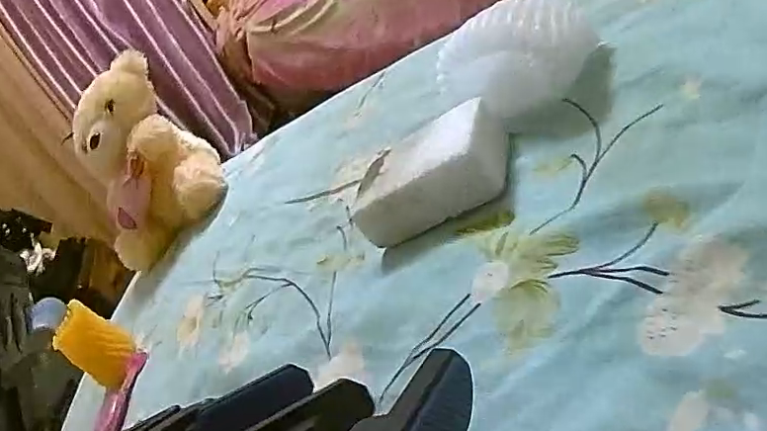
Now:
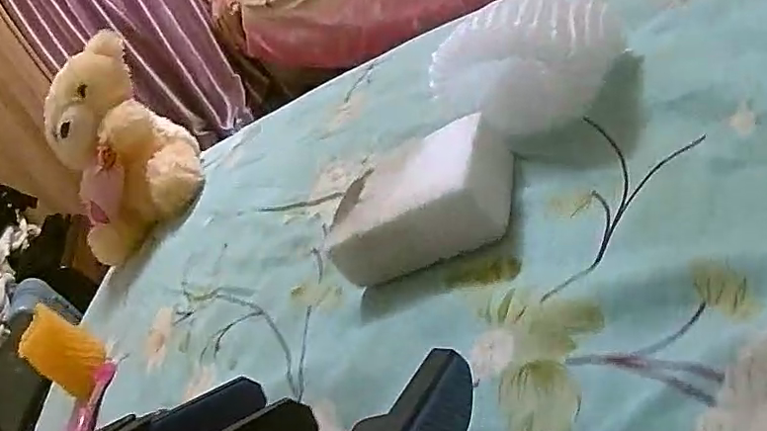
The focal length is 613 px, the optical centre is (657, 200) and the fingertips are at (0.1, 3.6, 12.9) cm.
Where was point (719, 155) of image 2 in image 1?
[672, 117]
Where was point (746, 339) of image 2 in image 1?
[685, 244]
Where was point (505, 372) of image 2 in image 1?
[501, 292]
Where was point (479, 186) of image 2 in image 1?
[480, 154]
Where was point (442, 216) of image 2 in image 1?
[450, 179]
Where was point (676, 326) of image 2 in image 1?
[634, 242]
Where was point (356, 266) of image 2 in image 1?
[377, 229]
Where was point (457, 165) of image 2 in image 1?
[461, 138]
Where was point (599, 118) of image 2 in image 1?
[577, 97]
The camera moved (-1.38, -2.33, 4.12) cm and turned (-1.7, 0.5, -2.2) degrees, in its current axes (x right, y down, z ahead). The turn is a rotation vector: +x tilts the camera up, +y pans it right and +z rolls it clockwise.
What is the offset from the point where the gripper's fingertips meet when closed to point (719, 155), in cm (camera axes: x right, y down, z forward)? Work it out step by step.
Same point in image 1: (672, 117)
Lens distortion: small
Corrected for the turn = (672, 117) rotated by (1.7, -0.5, 2.2) degrees = (670, 99)
Shift in y = 99 - 155 = -56 px
Pixels from centre = 99 - 200 = -101 px
Depth = (focal length × move down - pixels from centre × move ahead) / shift = (613 × (-2.33) - (-101) × 4.12) / (-56) = (-1428.29 - (-416.12)) / (-56) = -1012.17 / (-56) = 18.1 cm
Right of the camera = (x - centre x) × depth / focal length = (719 - 657) × 18.1 / 613 = 1.8 cm
Down from the camera = (y - centre y) × depth / focal length = (155 - 200) × 18.1 / 613 = -1.3 cm
Offset = (right, down, depth) - fingertips = (1.8, -1.3, 18.1) - (0.1, 3.6, 12.9) = (1.7, -4.9, 5.2) cm
Would the fingertips close on that exact spot? no
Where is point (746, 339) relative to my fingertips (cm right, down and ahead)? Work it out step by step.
Same point in image 1: (685, 244)
Lens distortion: small
Corrected for the turn = (685, 244) rotated by (1.7, -0.5, 2.2) degrees = (678, 227)
Shift in y = 227 - 339 = -112 px
Pixels from centre = 227 - 200 = 27 px
Depth = (focal length × move down - pixels from centre × move ahead) / shift = (613 × (-2.33) - 27 × 4.12) / (-112) = (-1428.29 - 111.24) / (-112) = -1539.53 / (-112) = 13.7 cm
Right of the camera = (x - centre x) × depth / focal length = (746 - 657) × 13.7 / 613 = 2.0 cm
Down from the camera = (y - centre y) × depth / focal length = (339 - 200) × 13.7 / 613 = 3.1 cm
Offset = (right, down, depth) - fingertips = (2.0, 3.1, 13.7) - (0.1, 3.6, 12.9) = (1.9, -0.5, 0.8) cm
Would the fingertips close on that exact spot? maybe
